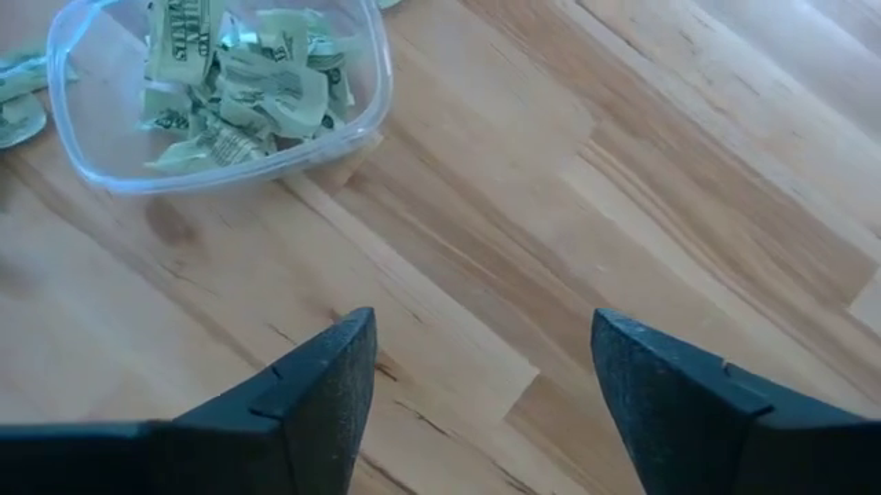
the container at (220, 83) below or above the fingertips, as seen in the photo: above
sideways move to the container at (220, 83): 12.1 centimeters left
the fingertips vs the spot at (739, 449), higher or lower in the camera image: higher
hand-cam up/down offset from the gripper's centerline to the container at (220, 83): 5.5 centimeters up
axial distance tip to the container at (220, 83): 13.4 centimeters
